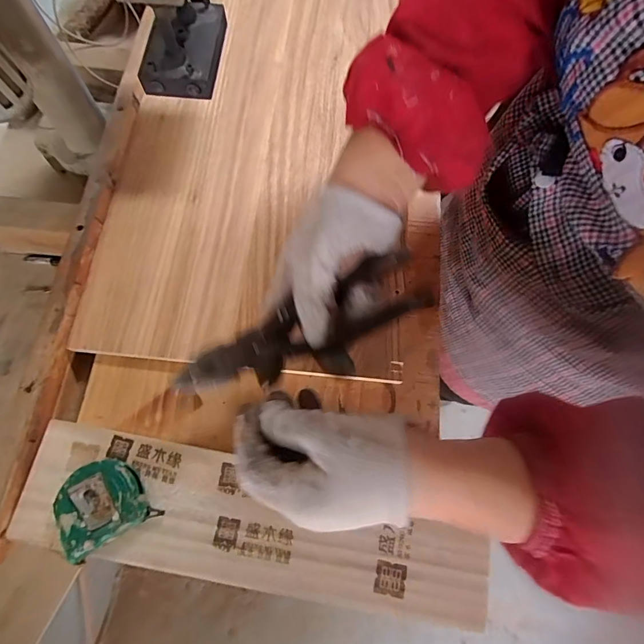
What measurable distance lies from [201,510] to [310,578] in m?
0.10

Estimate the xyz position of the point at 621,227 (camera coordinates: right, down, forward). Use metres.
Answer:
(0.172, -0.054, 0.225)

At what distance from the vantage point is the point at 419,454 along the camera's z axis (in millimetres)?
207

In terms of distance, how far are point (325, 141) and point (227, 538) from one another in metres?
0.39

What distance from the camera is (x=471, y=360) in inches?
22.08

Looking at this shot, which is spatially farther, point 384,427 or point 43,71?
point 43,71

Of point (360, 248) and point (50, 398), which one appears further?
point (50, 398)

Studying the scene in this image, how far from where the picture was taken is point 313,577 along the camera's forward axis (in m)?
0.29

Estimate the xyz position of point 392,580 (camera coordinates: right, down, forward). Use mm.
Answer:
(54, 196, 297)

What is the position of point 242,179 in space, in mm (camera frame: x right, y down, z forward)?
(-84, -150, 412)

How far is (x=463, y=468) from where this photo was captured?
8.28 inches

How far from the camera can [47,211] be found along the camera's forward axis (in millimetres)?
445

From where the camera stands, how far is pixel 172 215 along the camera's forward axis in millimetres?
395

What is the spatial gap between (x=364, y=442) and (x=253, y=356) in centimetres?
10.7

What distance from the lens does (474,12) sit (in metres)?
0.24

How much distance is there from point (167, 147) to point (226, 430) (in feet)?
1.00

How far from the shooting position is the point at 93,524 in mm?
275

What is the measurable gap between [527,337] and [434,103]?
0.863ft

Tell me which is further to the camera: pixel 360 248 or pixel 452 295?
pixel 452 295

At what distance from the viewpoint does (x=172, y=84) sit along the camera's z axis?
1.130ft

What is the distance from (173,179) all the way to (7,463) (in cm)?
29.2

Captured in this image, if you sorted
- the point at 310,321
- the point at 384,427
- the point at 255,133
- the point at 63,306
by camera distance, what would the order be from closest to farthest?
the point at 384,427 < the point at 310,321 < the point at 63,306 < the point at 255,133

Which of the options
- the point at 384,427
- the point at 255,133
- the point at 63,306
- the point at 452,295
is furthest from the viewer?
the point at 452,295
